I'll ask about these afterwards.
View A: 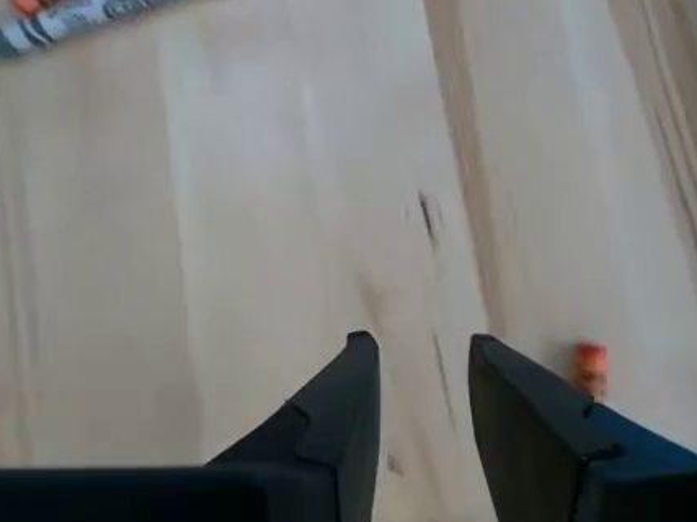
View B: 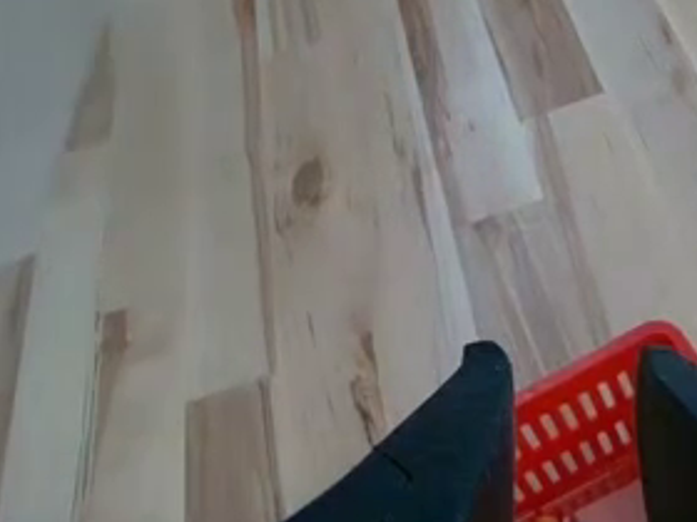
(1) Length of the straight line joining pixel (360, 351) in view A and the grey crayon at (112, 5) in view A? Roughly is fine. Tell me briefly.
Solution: ~148 mm
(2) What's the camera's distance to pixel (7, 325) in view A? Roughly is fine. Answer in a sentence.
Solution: It's 161 mm away.
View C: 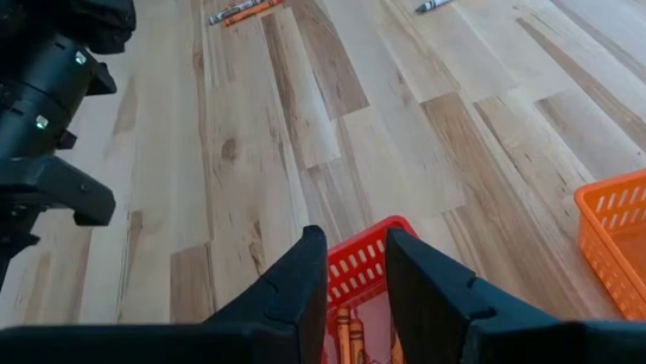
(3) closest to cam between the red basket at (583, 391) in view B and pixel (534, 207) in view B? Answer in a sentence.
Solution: The red basket at (583, 391) in view B is in front.
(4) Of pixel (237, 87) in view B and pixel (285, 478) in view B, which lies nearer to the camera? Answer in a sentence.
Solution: I'd say pixel (285, 478) in view B.
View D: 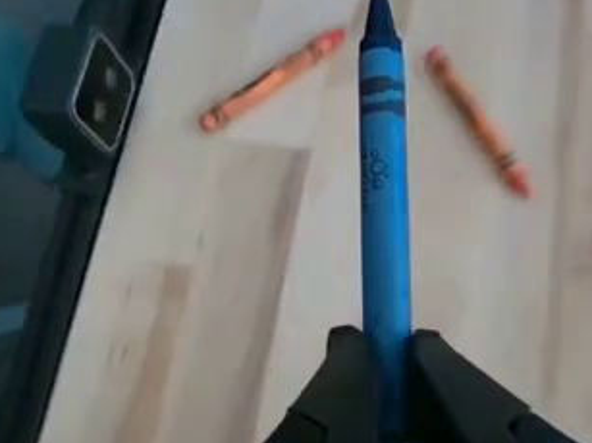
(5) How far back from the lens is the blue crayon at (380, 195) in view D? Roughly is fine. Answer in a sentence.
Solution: Its depth is about 101 mm.
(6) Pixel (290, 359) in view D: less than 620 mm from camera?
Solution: Yes.
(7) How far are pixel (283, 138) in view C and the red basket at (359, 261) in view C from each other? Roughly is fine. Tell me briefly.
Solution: About 179 mm.
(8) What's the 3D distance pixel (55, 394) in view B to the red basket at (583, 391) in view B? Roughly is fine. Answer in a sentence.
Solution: My estimate is 261 mm.
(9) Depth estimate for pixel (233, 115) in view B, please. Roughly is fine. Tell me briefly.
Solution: Somewhere near 467 mm.
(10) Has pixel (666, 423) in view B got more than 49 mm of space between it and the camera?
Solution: Yes.
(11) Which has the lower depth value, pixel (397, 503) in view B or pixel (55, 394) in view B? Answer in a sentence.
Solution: The nearer one is pixel (397, 503) in view B.
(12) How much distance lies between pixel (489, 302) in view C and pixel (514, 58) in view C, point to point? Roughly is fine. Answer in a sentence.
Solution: I get 376 mm.
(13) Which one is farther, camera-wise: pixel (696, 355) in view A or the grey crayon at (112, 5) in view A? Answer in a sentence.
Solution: The farther one is the grey crayon at (112, 5) in view A.
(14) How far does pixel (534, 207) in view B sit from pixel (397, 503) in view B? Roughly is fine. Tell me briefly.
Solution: Roughly 301 mm.
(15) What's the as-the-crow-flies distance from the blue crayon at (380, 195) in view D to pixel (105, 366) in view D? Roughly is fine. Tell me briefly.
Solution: Best guess: 226 mm.
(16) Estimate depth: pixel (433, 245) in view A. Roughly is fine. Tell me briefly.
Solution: About 153 mm from the camera.
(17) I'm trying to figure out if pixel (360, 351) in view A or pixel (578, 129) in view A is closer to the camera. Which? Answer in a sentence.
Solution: Pixel (360, 351) in view A is nearer.
